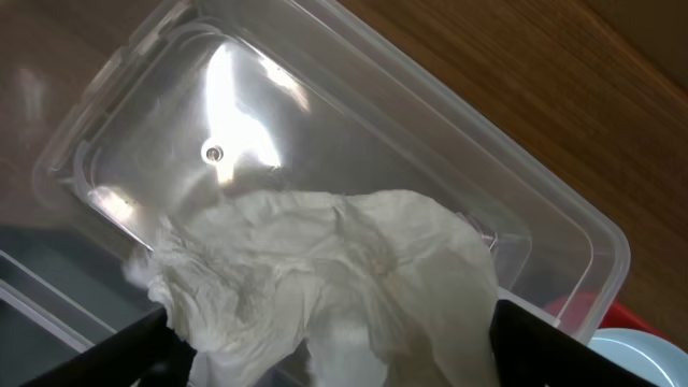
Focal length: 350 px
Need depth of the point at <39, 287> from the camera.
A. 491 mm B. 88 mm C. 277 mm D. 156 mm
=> D
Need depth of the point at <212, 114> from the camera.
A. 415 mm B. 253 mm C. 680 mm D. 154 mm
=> B
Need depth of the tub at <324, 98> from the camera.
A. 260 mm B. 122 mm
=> A
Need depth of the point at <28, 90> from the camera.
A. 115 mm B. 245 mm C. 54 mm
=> B
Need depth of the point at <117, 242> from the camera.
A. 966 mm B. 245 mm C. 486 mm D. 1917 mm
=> B
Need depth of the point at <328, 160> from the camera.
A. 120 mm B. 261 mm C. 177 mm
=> B
